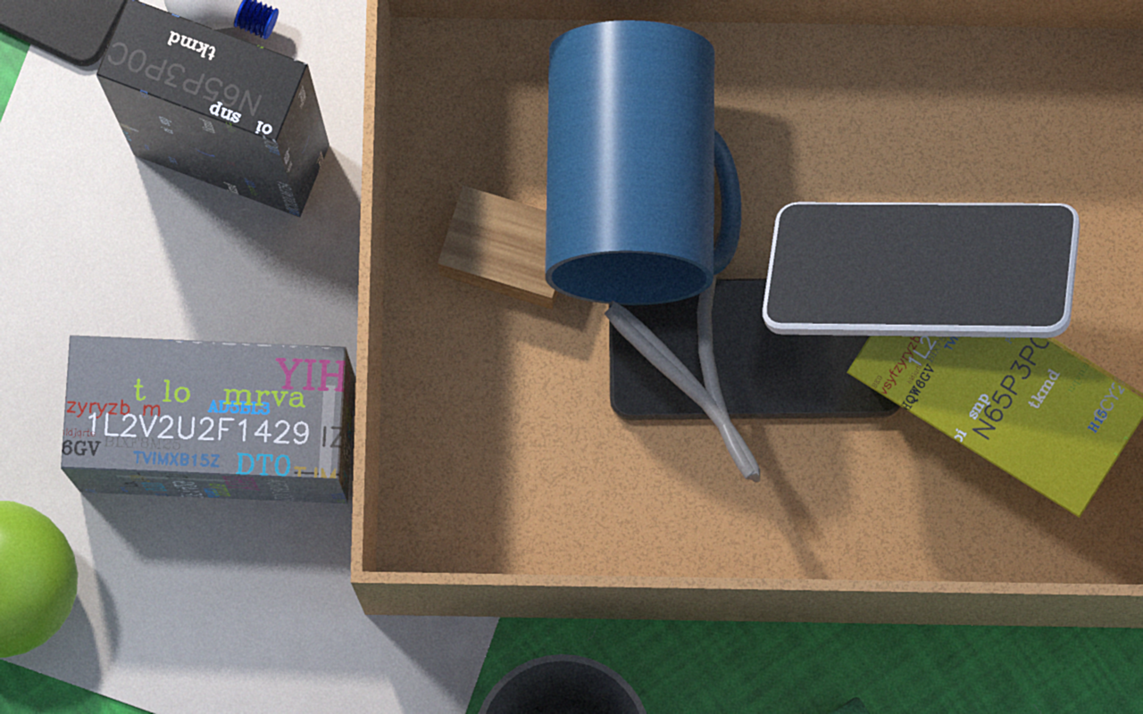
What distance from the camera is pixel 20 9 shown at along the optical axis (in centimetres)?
204.6

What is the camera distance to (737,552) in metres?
2.001

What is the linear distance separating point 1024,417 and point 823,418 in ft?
0.405

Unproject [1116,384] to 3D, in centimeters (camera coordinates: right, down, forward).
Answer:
(25.0, 1.3, 191.8)

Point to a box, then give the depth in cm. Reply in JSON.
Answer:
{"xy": [214, 106], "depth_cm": 188.2}

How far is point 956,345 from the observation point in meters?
1.926

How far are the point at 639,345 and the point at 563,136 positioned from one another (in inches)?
4.19

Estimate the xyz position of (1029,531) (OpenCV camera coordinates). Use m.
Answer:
(0.220, 0.084, 2.002)

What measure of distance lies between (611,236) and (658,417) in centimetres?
12.3

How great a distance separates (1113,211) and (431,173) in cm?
33.2

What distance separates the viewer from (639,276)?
199.3cm

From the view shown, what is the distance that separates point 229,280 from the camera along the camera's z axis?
2030 mm

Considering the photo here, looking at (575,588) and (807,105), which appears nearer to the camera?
(575,588)

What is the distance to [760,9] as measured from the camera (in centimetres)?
202.4

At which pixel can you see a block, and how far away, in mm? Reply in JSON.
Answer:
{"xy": [497, 247], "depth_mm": 1999}

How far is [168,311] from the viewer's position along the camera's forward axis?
2027 mm

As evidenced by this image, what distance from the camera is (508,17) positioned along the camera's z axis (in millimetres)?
2047
